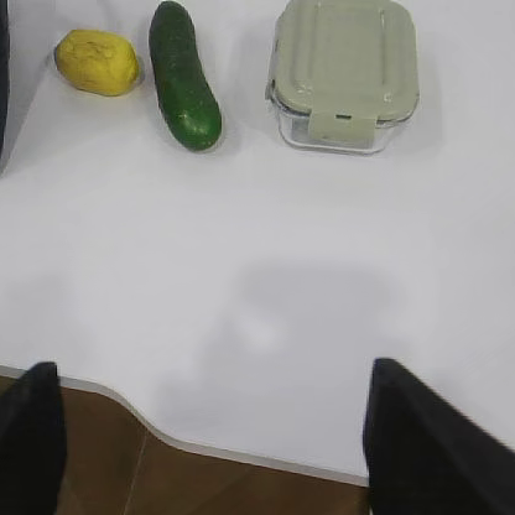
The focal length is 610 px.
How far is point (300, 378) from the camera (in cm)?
36.9
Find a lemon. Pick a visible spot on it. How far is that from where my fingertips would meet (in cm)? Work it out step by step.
Where the fingertips would meet: pixel (212, 402), depth ≈ 12.1 cm
Lemon: pixel (98, 61), depth ≈ 47.6 cm
Forward = object depth - fingertip depth = 47.6 - 12.1 = 35.5 cm
Right of the fingertips ≈ -9.2 cm
Down from the fingertips ≈ -19.2 cm
Total distance = √(forward² + right² + down²) = √(35.5² + (-9.2)² + (-19.2)²) = 41.4 cm
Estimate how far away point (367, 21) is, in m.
0.469
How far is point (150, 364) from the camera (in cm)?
37.1
